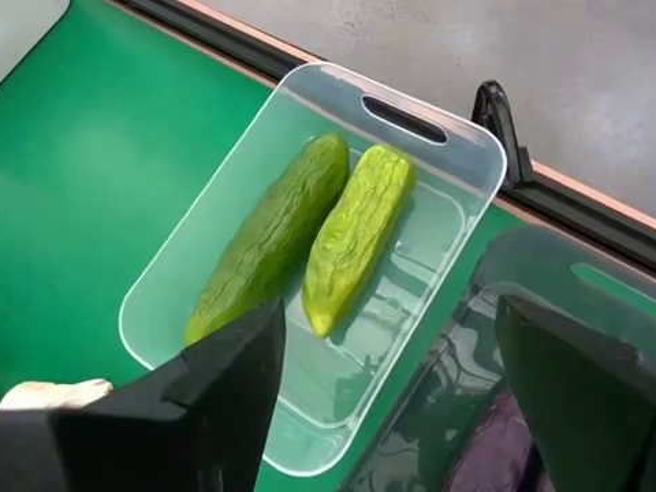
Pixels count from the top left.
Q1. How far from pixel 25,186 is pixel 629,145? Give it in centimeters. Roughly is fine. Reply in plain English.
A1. Measured point to point, pixel 629,145 and pixel 25,186 are 123 centimetres apart.

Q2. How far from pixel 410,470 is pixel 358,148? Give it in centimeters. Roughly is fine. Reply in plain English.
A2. Measured point to point, pixel 358,148 and pixel 410,470 are 21 centimetres apart.

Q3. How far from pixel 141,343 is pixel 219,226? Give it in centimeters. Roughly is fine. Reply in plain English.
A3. Measured point to point, pixel 219,226 and pixel 141,343 are 8 centimetres apart.

